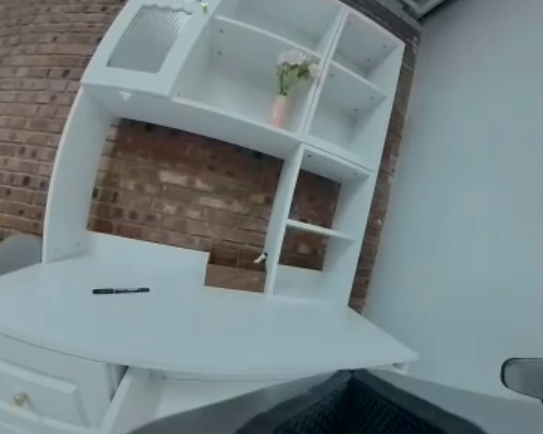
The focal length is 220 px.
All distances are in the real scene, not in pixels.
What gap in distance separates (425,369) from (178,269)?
1.057 metres

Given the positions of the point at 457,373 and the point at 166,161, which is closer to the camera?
the point at 457,373

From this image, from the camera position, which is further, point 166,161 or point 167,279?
point 166,161

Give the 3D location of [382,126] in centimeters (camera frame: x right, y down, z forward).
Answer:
(40.2, -37.0, 78.9)

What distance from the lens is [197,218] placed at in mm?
970

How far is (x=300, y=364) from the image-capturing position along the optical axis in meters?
0.340

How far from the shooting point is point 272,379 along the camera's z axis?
1.509 feet

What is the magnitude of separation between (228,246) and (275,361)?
678mm

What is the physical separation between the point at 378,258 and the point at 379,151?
0.593 m

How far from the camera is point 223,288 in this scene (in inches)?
28.60

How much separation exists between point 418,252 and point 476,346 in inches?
18.59

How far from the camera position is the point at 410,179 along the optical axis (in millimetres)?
1000

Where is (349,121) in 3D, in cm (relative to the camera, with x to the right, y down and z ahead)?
(34.4, -46.7, 101.5)

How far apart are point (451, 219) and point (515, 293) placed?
38.9 cm

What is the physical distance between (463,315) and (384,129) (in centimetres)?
77.4

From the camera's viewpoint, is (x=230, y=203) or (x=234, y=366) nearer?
(x=234, y=366)

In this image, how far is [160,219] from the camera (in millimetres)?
944

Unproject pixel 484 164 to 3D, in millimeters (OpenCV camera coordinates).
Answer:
(776, -247, 616)

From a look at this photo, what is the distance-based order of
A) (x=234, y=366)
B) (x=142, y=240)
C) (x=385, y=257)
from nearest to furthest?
(x=234, y=366), (x=142, y=240), (x=385, y=257)

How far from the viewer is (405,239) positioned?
0.938 m

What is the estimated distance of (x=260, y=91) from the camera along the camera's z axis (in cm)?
95.1

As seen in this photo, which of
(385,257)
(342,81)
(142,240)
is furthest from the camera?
(385,257)

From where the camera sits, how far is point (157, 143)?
3.095 ft
